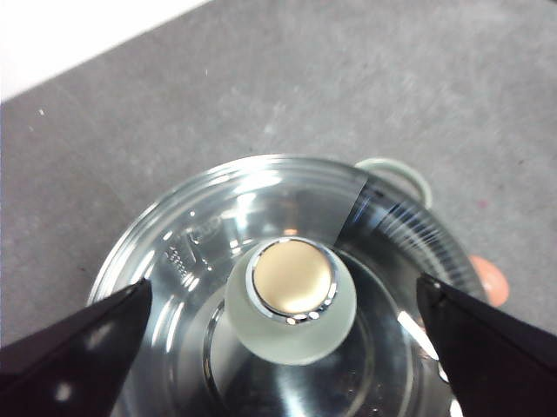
Looking at the image, is the lid seen at x=194, y=368 situated on the gripper's left or right?
left
remaining end effector advance to the lid seen at x=194, y=368?
~12.6 centimeters
